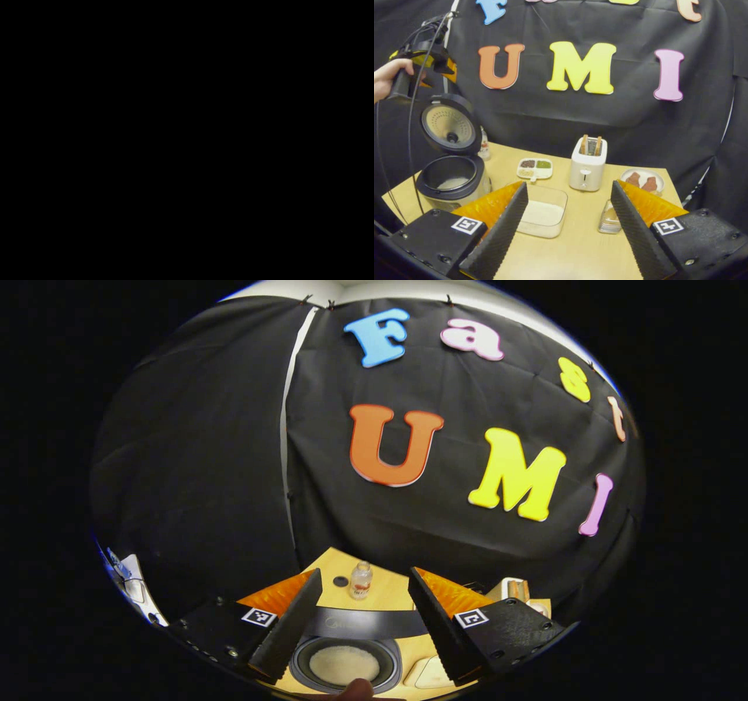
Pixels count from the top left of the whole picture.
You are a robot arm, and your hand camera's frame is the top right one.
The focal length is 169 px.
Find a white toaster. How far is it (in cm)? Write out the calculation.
Location: (587, 162)
Edges: (571, 160), (604, 166)
Apparent size = sqrt((604 - 571)^2 + (166 - 160)^2) = 34 px
Actual size ≈ 11.6 cm
Depth = focal length * actual size / apparent size = 169 * 11.6 / 34 = 57.7 cm
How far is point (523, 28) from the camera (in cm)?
81.3
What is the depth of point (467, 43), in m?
0.807
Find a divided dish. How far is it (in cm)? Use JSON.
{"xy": [535, 168], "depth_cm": 72.7}
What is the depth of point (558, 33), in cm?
80.8
